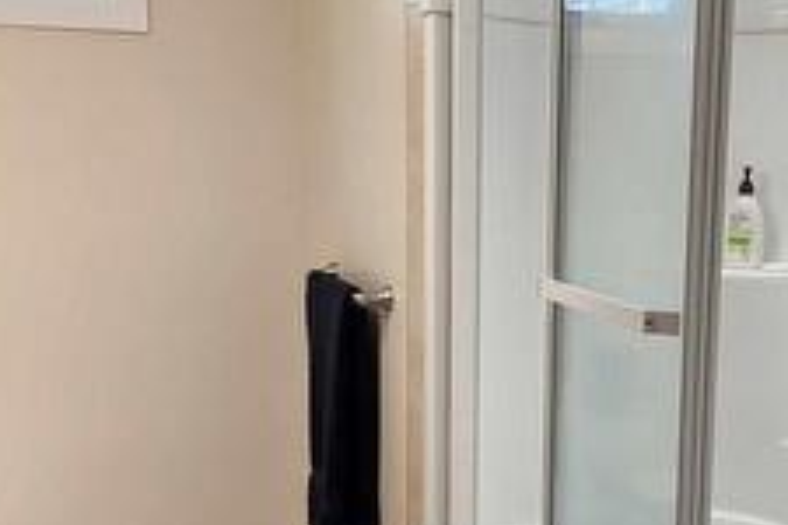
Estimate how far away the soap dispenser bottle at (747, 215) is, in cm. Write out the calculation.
Opposite edges: (747, 164), (744, 266)
Actual size ≈ 22.4 cm
Size in pixels = sqrt((747 - 744)^2 + (266 - 164)^2) = 102 px
Focal length ≈ 1120 px
Distance from the camera = focal length * actual size / size in pixels = 1120 * 22.4 / 102 = 246.0 cm
